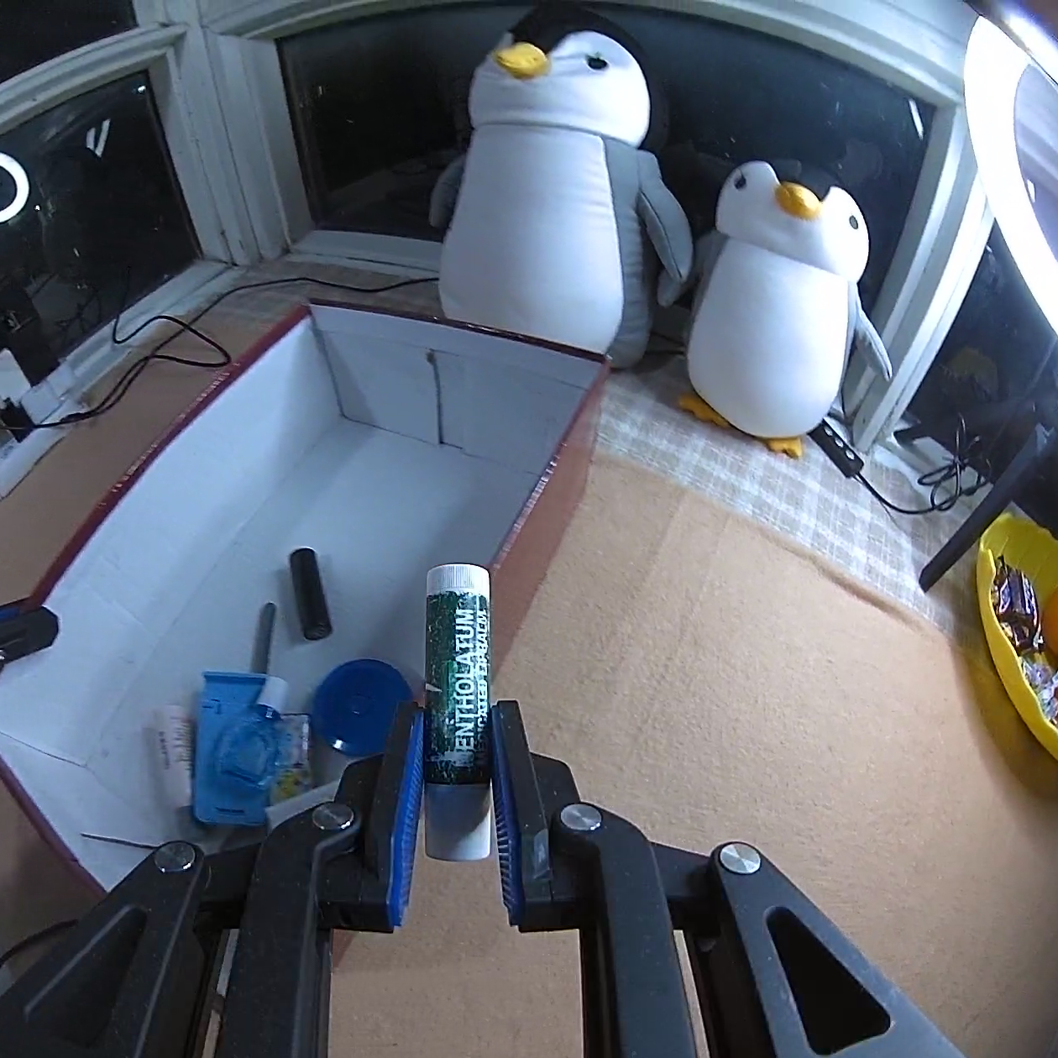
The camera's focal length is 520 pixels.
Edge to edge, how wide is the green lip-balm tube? 1.5 centimeters
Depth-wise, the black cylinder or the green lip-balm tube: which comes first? the green lip-balm tube
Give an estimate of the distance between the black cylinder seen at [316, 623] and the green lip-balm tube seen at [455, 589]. 16.0 centimeters
